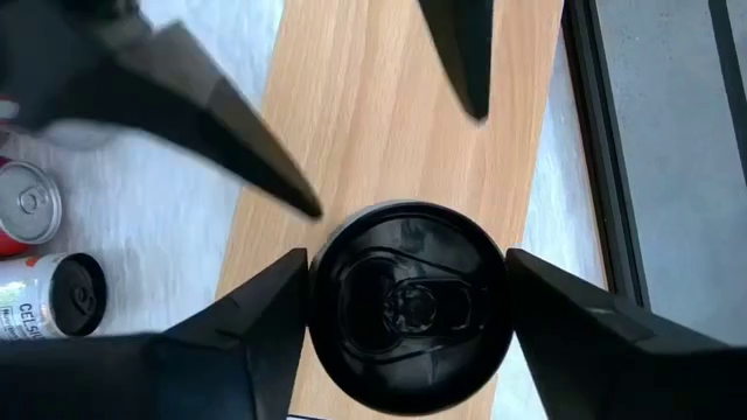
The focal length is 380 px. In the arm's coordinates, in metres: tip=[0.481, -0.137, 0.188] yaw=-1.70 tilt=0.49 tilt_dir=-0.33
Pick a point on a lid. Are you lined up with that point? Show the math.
Lid: pixel (29, 193)
Spot straight below the gripper: (407, 275)
Error right in the image: about -0.215 m
Error up in the image: about 0.045 m
Image right, in the arm's axes = (cos(yaw), sin(yaw)) = (cos(-1.70), sin(-1.70)) = (-0.129, -0.992)
Image up, in the arm's axes = (-sin(yaw), cos(yaw)) = (0.992, -0.129)
Move = error right * image right + error up * image up = -0.215 * (-0.129, -0.992) + 0.045 * (0.992, -0.129) = (0.072, 0.207) m
Goal = tip + move = (0.481, -0.137) + (0.072, 0.207) = (0.553, 0.070) m
Length of the move = sqrt(0.072^2 + 0.207^2) = 0.219 m
Lined up (within 0.02 m)? 0.219 >= 0.02, so no
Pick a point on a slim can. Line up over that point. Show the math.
Slim can: pixel (53, 285)
Spot straight below the gripper: (407, 275)
Error right in the image: about -0.185 m
Error up in the image: about -0.012 m
Image right, in the arm's axes = (cos(yaw), sin(yaw)) = (cos(-1.70), sin(-1.70)) = (-0.129, -0.992)
Image up, in the arm's axes = (-sin(yaw), cos(yaw)) = (0.992, -0.129)
Move = error right * image right + error up * image up = -0.185 * (-0.129, -0.992) + (-0.012) * (0.992, -0.129) = (0.012, 0.185) m
Goal = tip + move = (0.481, -0.137) + (0.012, 0.185) = (0.493, 0.048) m
Length of the move = sqrt(0.012^2 + 0.185^2) = 0.185 m
Lined up before moving (within 0.02 m)? 0.185 >= 0.02, so no
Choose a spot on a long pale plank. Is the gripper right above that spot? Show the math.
Long pale plank: pixel (369, 121)
Spot straight below the gripper: (407, 275)
Error right in the image: about 0.002 m
Error up in the image: about 0.095 m
Image right, in the arm's axes = (cos(yaw), sin(yaw)) = (cos(-1.70), sin(-1.70)) = (-0.129, -0.992)
Image up, in the arm's axes = (-sin(yaw), cos(yaw)) = (0.992, -0.129)
Move = error right * image right + error up * image up = 0.002 * (-0.129, -0.992) + 0.095 * (0.992, -0.129) = (0.094, -0.014) m
Goal = tip + move = (0.481, -0.137) + (0.094, -0.014) = (0.575, -0.151) m
Length of the move = sqrt(0.094^2 + (-0.014)^2) = 0.095 m
Lined up (within 0.02 m)? 0.095 >= 0.02, so no
